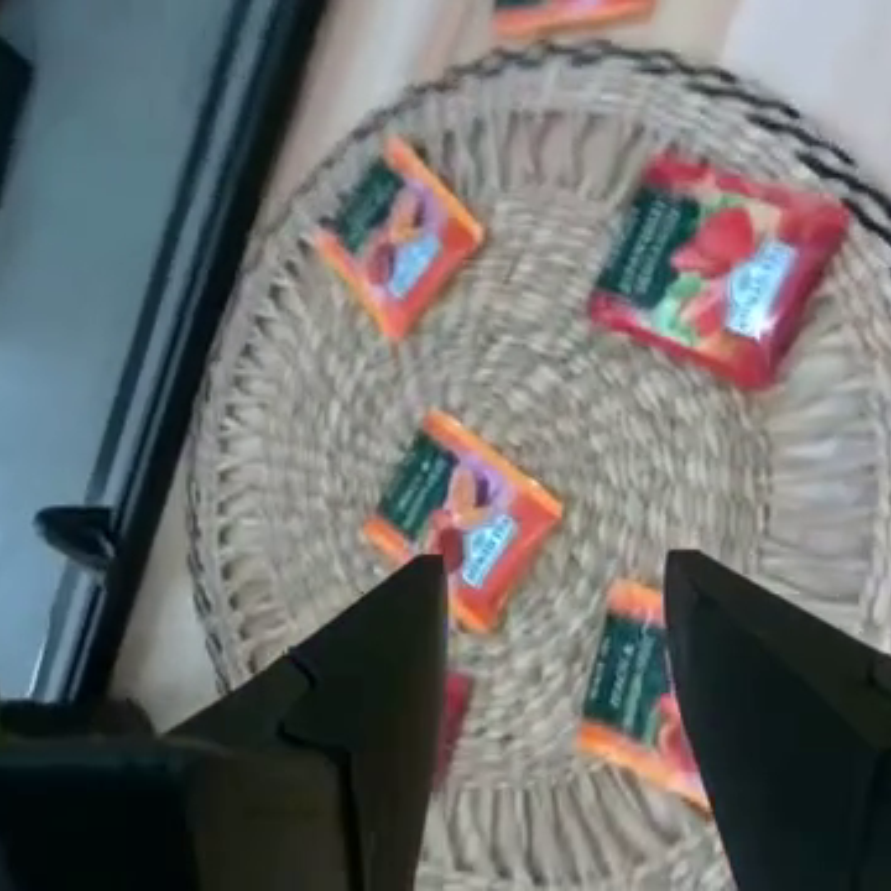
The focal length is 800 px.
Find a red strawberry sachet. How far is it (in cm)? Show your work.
Pixel: (726, 243)
Opposite edges: (625, 221), (806, 301)
Apparent span = √((806 − 625)² + (301 − 221)²) = 198 px
Real span ≈ 7.2 cm
Distance = focal length × real span ÷ apparent span = 800 × 7.2 ÷ 198 = 29.1 cm
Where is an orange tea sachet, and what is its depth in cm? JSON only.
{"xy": [469, 511], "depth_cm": 32.7}
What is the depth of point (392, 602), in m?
0.089
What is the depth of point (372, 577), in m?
0.363
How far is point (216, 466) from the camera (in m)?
0.433
